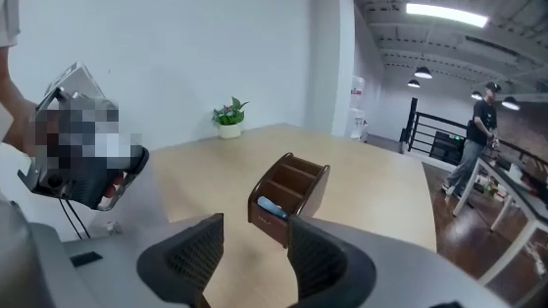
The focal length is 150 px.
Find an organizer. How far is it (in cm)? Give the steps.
Location: (289, 184)
Edge pixels: (262, 231), (311, 161)
Size in the image = √((311 − 262)² + (231 − 161)²) = 85 px
Physical size ≈ 16.3 cm
Distance = focal length × physical size ÷ size in the image = 150 × 16.3 ÷ 85 = 28.8 cm
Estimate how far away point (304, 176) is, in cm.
25.8
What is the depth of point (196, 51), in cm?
62.7
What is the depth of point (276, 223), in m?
0.218
